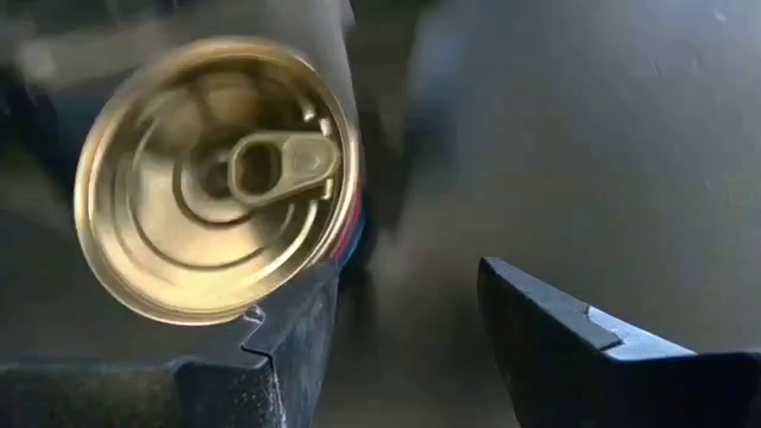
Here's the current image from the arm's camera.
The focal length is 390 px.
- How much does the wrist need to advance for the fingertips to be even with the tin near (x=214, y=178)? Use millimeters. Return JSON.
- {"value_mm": 31}
